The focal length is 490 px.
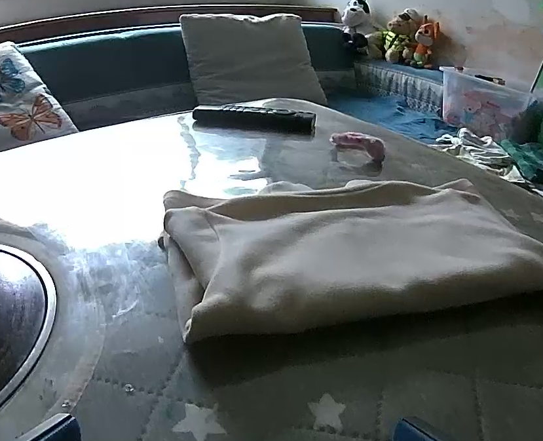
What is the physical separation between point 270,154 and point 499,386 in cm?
36.9

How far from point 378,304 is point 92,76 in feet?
5.985

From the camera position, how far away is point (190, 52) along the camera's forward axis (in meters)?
1.959

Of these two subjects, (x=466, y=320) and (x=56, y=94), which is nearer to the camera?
(x=466, y=320)

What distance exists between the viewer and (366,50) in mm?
2371

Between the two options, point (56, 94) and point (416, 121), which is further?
point (416, 121)

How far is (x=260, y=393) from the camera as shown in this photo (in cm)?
22.6

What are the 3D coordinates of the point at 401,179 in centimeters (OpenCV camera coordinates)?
(13.7, -4.6, 50.1)

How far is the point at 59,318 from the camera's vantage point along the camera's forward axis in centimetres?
26.9

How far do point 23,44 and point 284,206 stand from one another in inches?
77.00

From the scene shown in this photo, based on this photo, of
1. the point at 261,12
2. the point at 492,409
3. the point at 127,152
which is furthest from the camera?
the point at 261,12

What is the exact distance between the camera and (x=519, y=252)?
0.309 m

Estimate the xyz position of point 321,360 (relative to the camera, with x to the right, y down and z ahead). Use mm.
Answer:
(27, 73, 250)

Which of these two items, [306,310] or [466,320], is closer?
[306,310]

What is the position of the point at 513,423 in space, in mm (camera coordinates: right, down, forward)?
(126, 98, 211)

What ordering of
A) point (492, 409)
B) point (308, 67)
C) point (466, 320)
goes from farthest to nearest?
point (308, 67), point (466, 320), point (492, 409)

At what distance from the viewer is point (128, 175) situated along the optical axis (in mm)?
481

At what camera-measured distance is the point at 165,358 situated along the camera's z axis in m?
0.242

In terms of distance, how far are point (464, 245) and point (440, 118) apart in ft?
6.112

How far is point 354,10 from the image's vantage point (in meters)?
2.423

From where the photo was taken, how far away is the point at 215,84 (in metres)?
1.999

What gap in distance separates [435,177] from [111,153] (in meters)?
0.365

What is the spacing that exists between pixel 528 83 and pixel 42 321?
2113mm
